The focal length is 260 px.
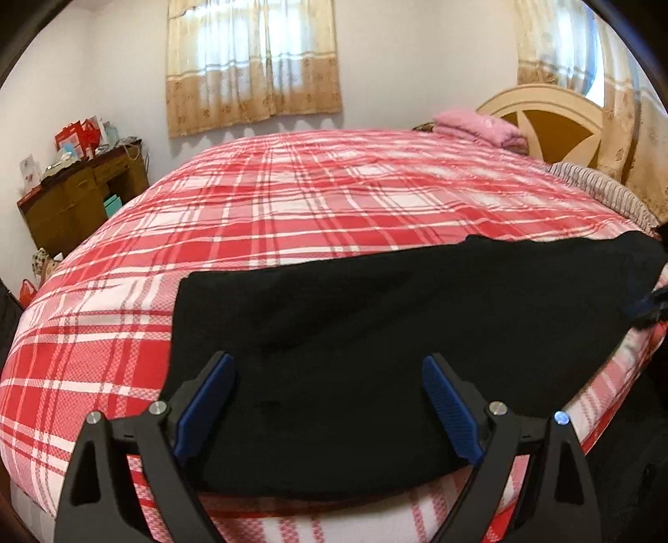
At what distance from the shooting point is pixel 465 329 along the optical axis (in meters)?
0.131

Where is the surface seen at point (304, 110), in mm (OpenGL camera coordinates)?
(-178, 1423, -1716)

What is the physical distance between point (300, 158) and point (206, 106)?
174.8 cm

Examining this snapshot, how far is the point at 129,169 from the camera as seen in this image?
1.390 m

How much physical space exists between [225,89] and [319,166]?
6.009 ft

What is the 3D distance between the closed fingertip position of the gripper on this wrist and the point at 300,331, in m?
0.018

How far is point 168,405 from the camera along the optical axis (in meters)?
0.064

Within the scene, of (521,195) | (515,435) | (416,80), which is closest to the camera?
(515,435)

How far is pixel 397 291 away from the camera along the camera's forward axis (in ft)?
0.490

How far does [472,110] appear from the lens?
1390 millimetres

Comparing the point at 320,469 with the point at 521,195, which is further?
the point at 521,195

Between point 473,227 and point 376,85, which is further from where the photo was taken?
point 376,85

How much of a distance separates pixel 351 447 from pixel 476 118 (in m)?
1.622

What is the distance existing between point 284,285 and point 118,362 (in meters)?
0.112

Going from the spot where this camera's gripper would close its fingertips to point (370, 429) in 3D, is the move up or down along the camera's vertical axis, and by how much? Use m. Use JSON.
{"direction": "down", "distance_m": 0.023}

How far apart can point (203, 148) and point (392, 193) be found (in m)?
2.088

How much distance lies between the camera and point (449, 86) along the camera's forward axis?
1.522 meters

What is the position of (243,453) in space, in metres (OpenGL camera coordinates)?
(-0.031, -0.063, -0.077)

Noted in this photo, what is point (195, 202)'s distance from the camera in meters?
0.303

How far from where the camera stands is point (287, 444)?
8.4 centimetres

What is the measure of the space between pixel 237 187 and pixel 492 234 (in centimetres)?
35.8

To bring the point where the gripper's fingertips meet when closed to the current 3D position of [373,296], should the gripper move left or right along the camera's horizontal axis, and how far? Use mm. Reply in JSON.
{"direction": "right", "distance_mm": 27}

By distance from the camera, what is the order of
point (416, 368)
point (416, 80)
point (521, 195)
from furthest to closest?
point (416, 80), point (521, 195), point (416, 368)

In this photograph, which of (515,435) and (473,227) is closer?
(515,435)

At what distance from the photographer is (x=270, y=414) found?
3.68 inches

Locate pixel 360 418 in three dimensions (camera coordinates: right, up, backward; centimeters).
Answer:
(1.4, -5.5, -9.5)

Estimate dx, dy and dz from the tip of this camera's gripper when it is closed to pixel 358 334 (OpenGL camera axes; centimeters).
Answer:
(1.6, 1.0, 0.2)
